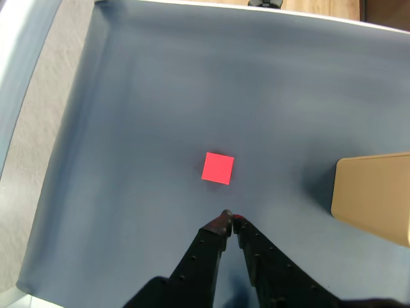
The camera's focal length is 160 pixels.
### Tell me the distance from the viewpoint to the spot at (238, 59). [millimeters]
219 millimeters.

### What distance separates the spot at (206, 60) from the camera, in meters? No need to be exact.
0.22 meters.

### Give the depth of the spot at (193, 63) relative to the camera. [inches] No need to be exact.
9 inches.

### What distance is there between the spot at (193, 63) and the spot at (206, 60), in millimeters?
19 millimeters.

